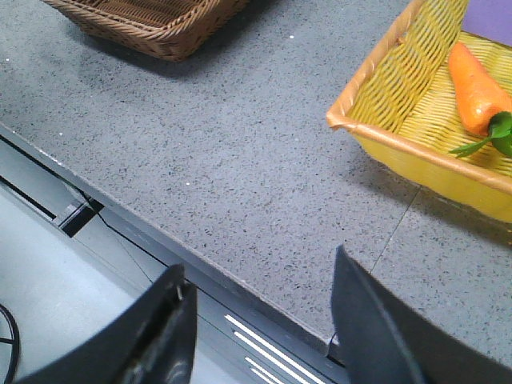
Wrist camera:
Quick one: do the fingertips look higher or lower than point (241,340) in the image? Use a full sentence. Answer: In the image, the fingertips appear higher than point (241,340).
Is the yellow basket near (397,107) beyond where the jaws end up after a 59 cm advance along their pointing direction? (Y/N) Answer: N
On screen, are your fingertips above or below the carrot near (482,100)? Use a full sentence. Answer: In the picture, the fingertips are below the carrot near (482,100).
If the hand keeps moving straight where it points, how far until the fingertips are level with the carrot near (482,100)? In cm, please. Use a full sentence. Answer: In the gripper's forward direction, the gap from the tips to the carrot near (482,100) measures 23.3 cm.
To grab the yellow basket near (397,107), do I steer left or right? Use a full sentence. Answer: In this image, the yellow basket near (397,107) sits on the gripper's right.
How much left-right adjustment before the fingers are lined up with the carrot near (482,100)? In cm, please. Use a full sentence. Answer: For the fingers to line up with the carrot near (482,100), the hand should shift 18.3 cm to the right.
